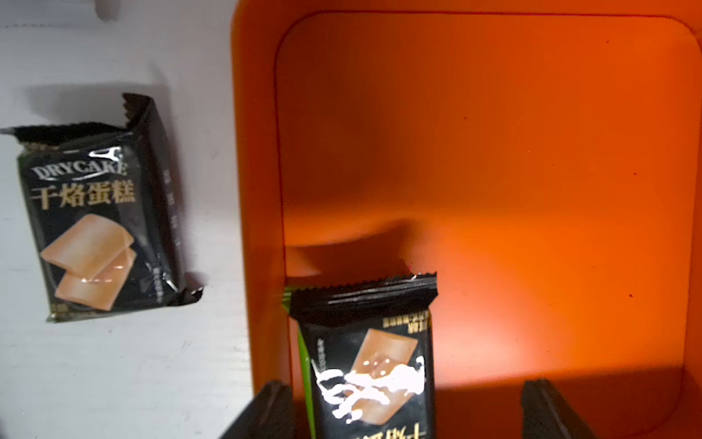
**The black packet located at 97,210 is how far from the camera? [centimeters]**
14.8 centimeters

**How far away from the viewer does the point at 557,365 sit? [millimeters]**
171 millimeters

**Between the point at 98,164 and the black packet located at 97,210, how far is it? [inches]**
0.6 inches

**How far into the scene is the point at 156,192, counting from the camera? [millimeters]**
147 millimeters

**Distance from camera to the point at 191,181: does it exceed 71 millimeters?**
yes

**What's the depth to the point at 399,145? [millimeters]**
153 millimeters

